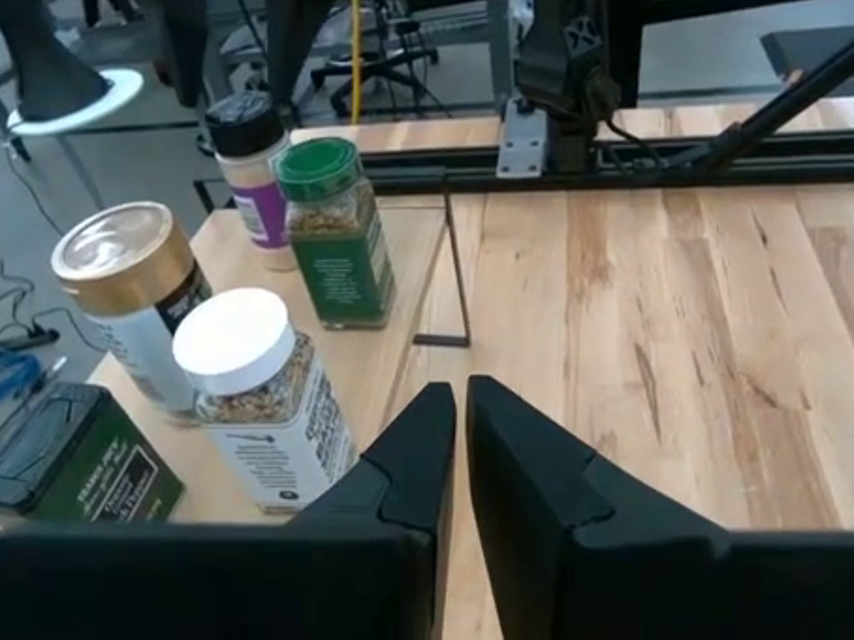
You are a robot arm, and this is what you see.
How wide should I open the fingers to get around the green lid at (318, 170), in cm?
My estimate is 4.2 cm.
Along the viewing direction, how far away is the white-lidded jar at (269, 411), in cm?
Estimated at 23.1 cm.
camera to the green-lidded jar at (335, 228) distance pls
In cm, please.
Its depth is about 31.8 cm.
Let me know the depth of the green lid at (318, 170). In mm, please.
It's about 305 mm away.
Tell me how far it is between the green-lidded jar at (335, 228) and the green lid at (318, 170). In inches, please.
Best guess: 1.2 in.
